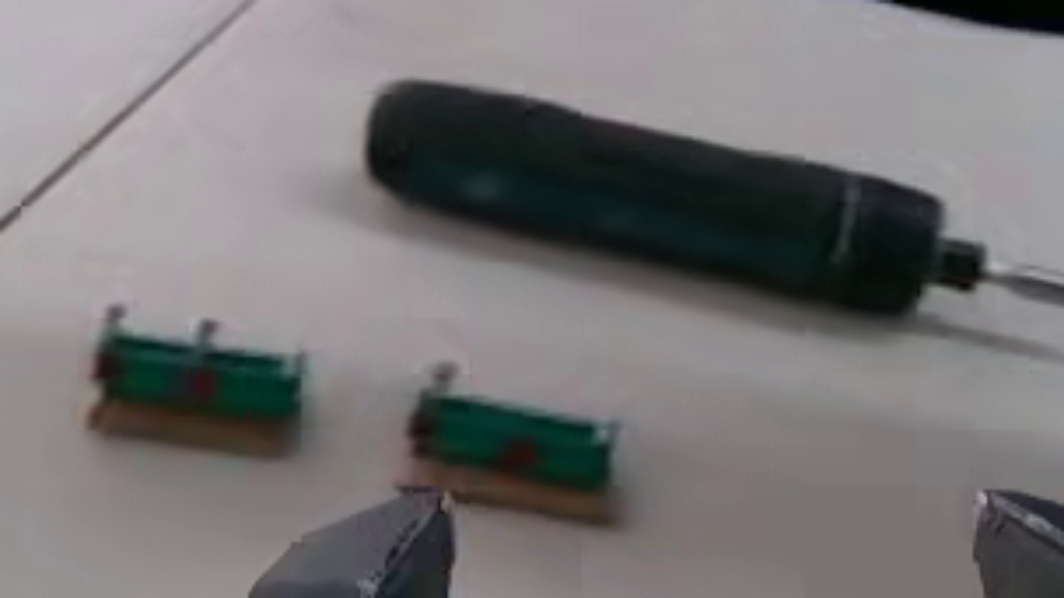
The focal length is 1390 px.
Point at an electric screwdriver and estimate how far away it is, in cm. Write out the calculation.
Position in the image: (523, 166)
Edges: (744, 282), (773, 156)
Span in pixels = sqrt((773 - 744)^2 + (282 - 156)^2) = 129 px
True span ≈ 3.7 cm
Distance from the camera = focal length * true span / span in pixels = 1390 * 3.7 / 129 = 39.9 cm
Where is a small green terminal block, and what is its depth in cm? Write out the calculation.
Position in the image: (187, 393)
Edges: (92, 366), (302, 404)
Span in pixels = sqrt((302 - 92)^2 + (404 - 366)^2) = 213 px
True span ≈ 4.8 cm
Distance from the camera = focal length * true span / span in pixels = 1390 * 4.8 / 213 = 31.3 cm
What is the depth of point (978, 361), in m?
0.406
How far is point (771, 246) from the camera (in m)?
0.399
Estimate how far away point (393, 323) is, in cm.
37.0
